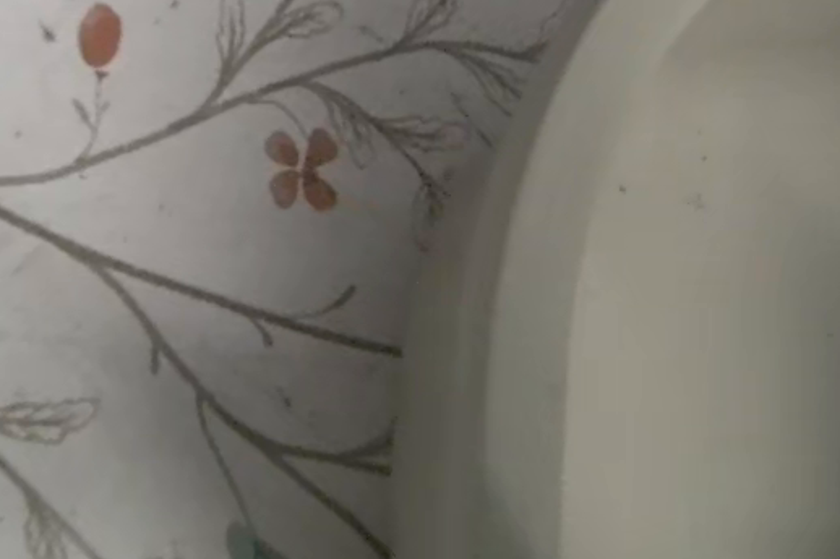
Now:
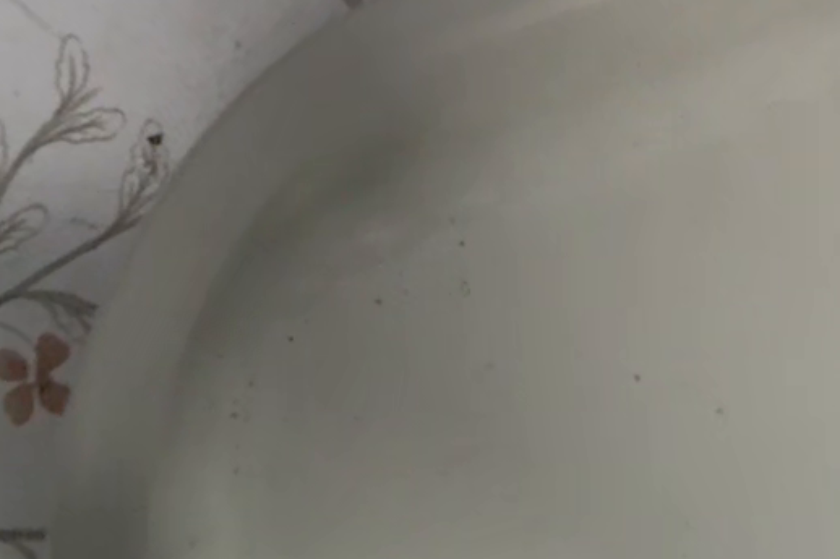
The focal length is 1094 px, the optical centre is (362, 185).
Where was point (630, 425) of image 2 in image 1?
[820, 376]
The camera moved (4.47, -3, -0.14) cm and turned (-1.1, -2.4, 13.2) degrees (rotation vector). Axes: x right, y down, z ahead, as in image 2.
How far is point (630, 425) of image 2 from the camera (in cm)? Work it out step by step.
Same point in image 1: (820, 376)
Lens distortion: small, but non-square pixels can throw off triangulation
Depth ≈ 18.2 cm
